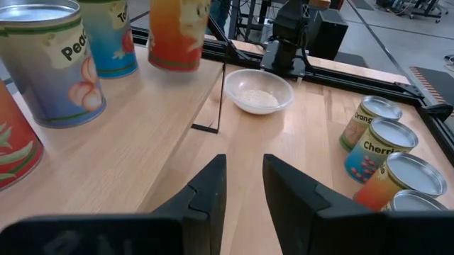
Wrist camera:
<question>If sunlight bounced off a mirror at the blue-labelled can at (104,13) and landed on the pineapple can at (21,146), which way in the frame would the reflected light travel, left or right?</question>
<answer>Left.</answer>
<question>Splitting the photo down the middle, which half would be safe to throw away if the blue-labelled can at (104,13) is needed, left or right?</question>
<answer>Right.</answer>
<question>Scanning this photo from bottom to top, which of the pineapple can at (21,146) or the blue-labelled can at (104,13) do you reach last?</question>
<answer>The blue-labelled can.</answer>
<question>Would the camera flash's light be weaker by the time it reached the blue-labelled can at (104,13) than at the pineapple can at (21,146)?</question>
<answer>Yes.</answer>
